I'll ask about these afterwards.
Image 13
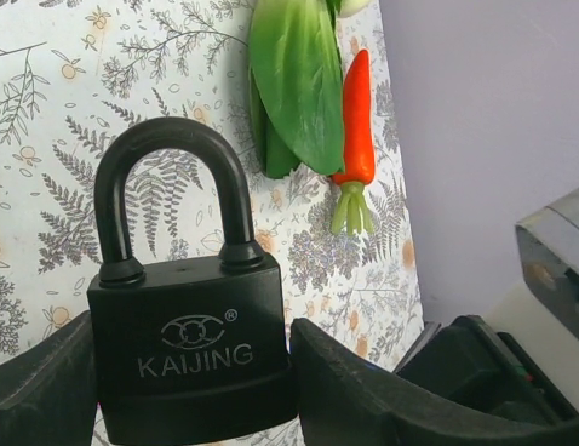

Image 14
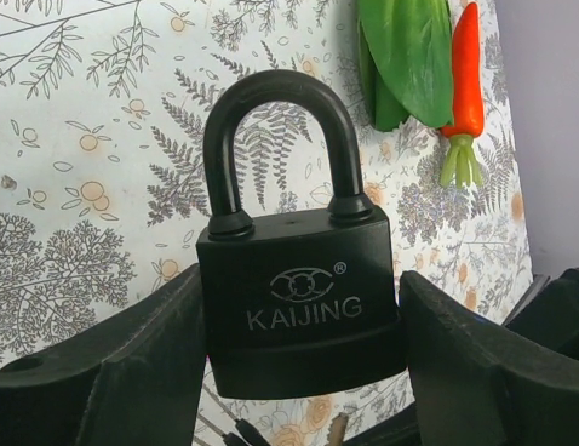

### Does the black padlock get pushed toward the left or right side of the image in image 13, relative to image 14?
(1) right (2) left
2

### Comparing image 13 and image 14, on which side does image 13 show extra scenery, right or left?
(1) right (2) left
1

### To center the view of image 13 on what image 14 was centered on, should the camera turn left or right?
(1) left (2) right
1

